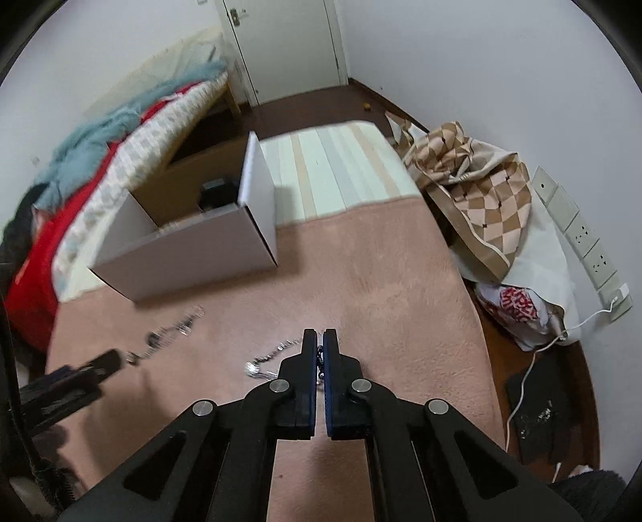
[request] At what distance from the camera does the spot at pixel (232, 96) appear, in cm? A rough figure will do.
[reply] Approximately 165 cm.
[request] At what distance from the camera does the spot at pixel (480, 428) appear, in cm? A rough figure will do.
[reply] Approximately 11 cm.
[request] At what distance from the camera does the spot at pixel (423, 301) appear, in cm? A rough figure will do.
[reply] Approximately 17 cm.
[request] At what distance from the camera does the spot at pixel (449, 383) appear, in cm? A rough figure will do.
[reply] Approximately 13 cm.
